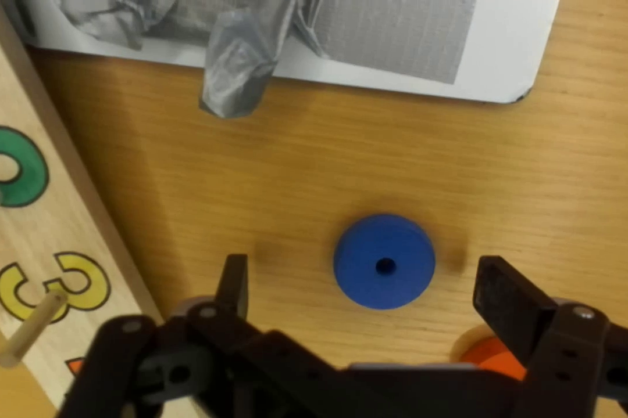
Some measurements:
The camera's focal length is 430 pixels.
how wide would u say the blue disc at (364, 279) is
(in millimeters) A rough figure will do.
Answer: Around 37 millimeters
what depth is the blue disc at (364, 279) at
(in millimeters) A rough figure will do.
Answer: Around 158 millimeters
